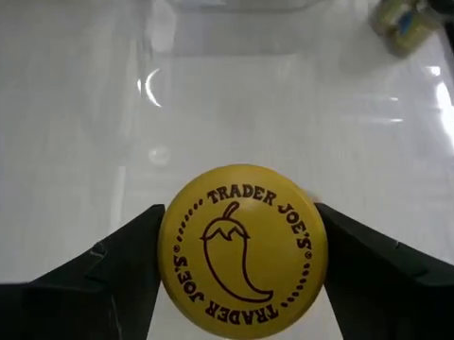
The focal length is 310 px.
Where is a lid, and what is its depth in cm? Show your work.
Position in the image: (242, 246)
Edge pixels: (158, 252), (326, 252)
Size in the image = 326 - 158 = 168 px
Real size ~ 4.8 cm
Depth = focal length * real size / size in the image = 310 * 4.8 / 168 = 8.9 cm
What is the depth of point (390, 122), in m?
0.44
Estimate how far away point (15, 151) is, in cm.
34.4
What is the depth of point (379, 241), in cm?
7.6
